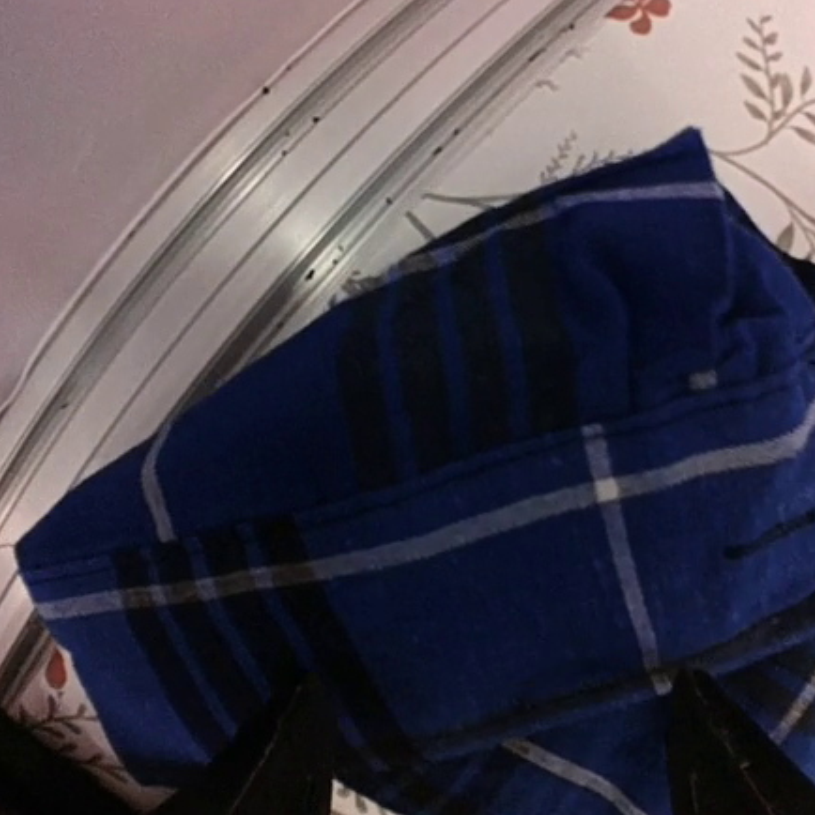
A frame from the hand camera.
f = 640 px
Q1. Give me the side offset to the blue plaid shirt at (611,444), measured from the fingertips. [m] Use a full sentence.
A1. The horizontal offset in the image from the tool tip to the blue plaid shirt at (611,444) is 0.016 m right.

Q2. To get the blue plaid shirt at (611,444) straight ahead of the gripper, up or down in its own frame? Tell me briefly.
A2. Shift up.

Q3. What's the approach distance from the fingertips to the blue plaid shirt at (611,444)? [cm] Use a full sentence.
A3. The axial distance from the jaws to the blue plaid shirt at (611,444) is 1.5 cm.

